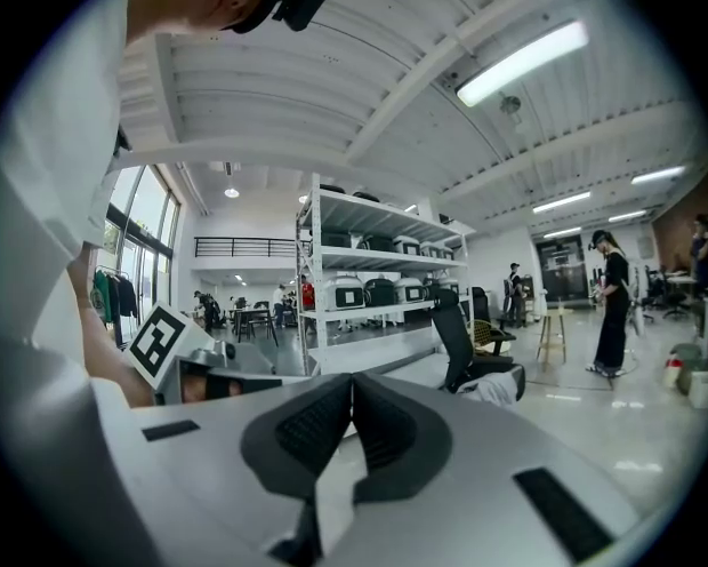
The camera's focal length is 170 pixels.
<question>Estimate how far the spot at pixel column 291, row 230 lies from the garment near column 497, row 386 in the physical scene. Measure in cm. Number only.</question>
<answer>738</answer>
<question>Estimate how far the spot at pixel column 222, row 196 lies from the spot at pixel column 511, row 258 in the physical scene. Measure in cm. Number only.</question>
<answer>975</answer>
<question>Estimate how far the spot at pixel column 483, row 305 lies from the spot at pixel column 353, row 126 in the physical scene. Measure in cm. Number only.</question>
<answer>293</answer>
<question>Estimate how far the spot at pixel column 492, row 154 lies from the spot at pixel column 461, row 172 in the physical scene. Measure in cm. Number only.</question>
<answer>55</answer>
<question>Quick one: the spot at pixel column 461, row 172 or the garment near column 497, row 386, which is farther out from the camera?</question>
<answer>spot at pixel column 461, row 172</answer>
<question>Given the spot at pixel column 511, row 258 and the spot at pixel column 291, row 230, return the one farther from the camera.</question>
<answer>spot at pixel column 291, row 230</answer>
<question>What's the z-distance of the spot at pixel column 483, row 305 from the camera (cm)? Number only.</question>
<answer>224</answer>
